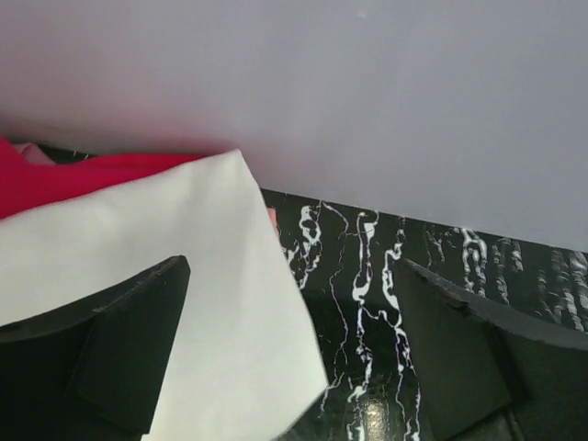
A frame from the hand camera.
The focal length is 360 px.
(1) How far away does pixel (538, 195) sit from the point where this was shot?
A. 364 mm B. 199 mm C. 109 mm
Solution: A
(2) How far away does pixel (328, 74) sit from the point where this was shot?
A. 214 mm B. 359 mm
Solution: A
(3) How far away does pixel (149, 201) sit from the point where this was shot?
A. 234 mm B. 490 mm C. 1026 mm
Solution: A
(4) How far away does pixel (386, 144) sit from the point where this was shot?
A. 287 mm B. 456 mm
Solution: A
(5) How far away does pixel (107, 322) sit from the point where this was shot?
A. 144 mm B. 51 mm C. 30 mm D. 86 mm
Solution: D
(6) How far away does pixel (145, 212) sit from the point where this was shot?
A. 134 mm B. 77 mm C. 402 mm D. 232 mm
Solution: D
